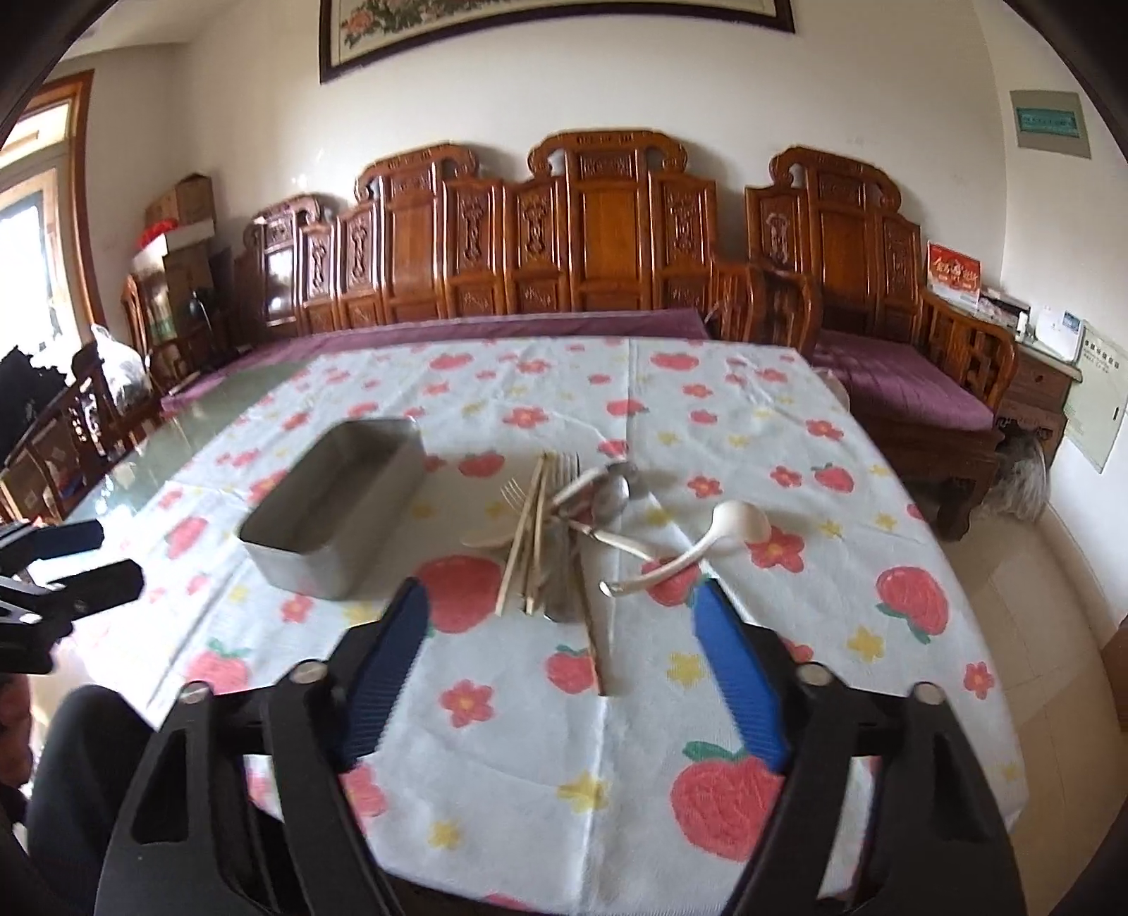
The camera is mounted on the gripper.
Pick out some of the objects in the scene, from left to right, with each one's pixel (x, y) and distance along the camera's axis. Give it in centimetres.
gray metal tray: [321, 529], 38.4 cm
wooden chopstick: [533, 588], 31.4 cm
white ladle: [743, 521], 33.3 cm
wooden sofa: [832, 268], 111.8 cm
wooden armchair: [835, 270], 111.7 cm

